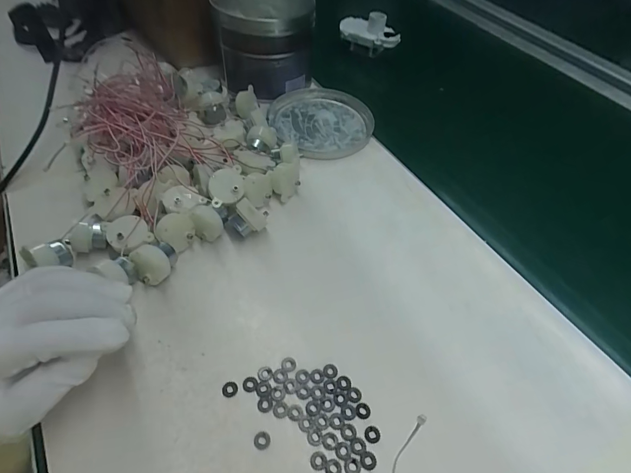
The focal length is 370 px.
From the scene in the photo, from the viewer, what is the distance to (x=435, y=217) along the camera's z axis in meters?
0.386

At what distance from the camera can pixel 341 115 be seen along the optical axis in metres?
0.486

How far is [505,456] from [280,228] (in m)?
0.251

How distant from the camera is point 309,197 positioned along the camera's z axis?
39.2cm

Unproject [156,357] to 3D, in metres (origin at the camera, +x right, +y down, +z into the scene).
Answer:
(-0.117, 0.088, 0.271)

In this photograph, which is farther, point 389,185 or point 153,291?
point 389,185

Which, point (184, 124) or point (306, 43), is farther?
point (306, 43)

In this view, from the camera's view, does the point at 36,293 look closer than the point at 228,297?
Yes

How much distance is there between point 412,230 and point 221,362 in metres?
0.217

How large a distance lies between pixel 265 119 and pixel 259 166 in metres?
0.087

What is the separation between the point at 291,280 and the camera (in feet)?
1.070

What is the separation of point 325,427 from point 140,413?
0.403ft

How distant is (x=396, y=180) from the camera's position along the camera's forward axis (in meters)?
0.411

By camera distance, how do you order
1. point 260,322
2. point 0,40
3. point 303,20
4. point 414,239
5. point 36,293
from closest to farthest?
point 36,293
point 260,322
point 414,239
point 303,20
point 0,40

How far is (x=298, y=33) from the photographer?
44.7 centimetres

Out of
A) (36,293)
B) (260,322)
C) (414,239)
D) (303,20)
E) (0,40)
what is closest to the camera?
(36,293)

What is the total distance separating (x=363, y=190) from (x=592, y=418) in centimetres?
26.4

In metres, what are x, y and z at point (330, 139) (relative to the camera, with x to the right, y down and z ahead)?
(0.019, -0.119, 0.453)

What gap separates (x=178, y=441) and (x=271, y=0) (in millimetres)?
546

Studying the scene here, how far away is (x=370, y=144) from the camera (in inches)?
17.60

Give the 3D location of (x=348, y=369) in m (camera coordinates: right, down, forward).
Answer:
(0.025, 0.100, 0.278)

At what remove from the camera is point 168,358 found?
0.895 feet

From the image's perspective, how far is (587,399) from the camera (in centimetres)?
27.5
